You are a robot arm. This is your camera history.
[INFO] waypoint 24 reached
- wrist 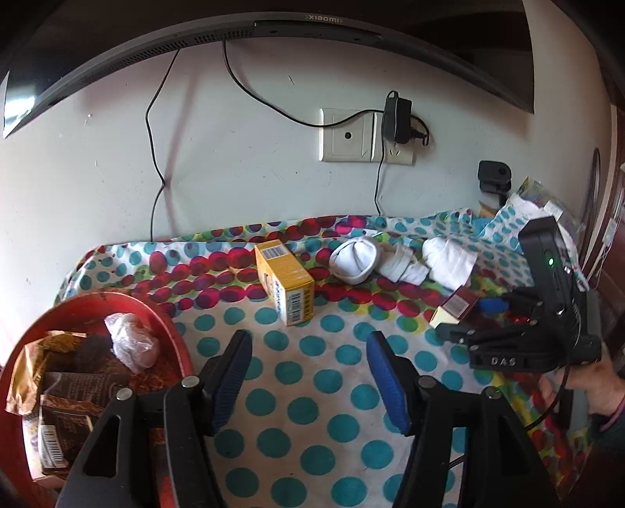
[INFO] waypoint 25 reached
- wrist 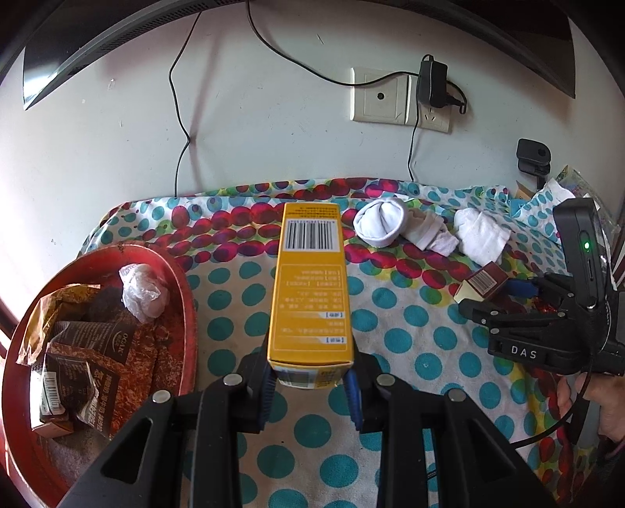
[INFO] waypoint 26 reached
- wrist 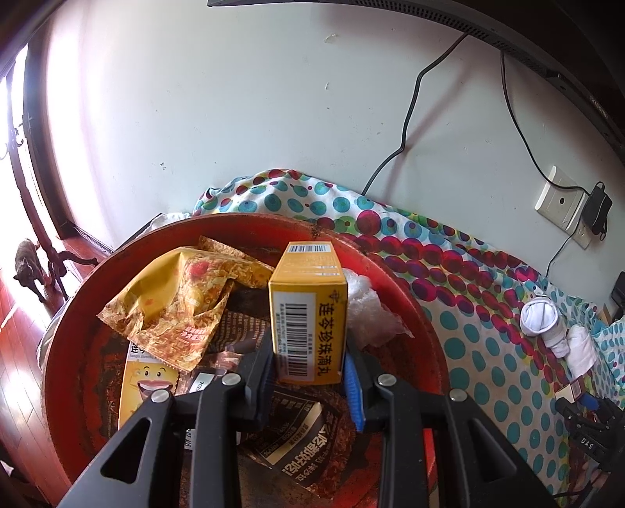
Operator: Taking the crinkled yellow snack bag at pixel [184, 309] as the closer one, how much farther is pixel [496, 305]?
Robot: 0.10 m
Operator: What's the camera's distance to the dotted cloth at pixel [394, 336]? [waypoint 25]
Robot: 0.19 m
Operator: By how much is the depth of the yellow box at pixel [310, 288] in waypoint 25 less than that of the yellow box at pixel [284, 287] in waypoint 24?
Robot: 0.12 m
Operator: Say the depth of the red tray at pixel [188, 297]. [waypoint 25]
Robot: 0.17 m
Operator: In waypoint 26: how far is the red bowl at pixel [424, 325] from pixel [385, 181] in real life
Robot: 0.24 m
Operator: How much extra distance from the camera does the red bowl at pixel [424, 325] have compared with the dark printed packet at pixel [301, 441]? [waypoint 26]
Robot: 0.06 m
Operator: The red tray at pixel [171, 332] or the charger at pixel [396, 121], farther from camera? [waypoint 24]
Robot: the charger
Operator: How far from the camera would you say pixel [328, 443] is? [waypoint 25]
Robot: 0.13 m
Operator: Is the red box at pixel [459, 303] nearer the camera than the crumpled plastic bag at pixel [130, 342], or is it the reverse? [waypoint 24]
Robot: the crumpled plastic bag
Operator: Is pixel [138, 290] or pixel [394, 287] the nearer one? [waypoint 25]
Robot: pixel [138, 290]
